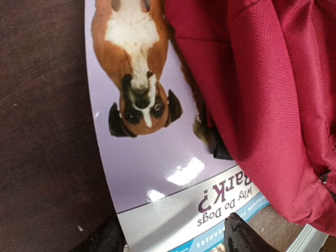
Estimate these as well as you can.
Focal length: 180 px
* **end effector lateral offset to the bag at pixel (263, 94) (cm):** 3.3 right
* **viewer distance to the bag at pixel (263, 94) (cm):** 6.0
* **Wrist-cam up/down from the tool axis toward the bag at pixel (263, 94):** up
